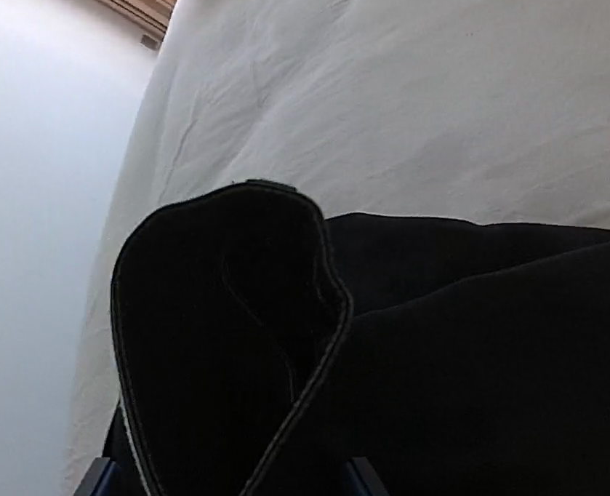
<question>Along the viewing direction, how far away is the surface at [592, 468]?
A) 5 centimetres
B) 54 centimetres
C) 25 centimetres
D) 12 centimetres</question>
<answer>D</answer>
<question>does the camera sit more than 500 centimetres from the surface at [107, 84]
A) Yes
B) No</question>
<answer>B</answer>
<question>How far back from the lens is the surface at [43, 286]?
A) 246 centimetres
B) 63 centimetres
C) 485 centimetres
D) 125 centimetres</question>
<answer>D</answer>
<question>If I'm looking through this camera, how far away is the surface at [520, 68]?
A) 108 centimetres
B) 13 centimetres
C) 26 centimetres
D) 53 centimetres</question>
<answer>C</answer>
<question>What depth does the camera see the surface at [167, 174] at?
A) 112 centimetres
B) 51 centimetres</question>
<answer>B</answer>
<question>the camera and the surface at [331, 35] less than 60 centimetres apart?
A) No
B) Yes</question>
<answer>B</answer>
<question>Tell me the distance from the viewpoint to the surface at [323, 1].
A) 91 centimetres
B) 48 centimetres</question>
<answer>B</answer>
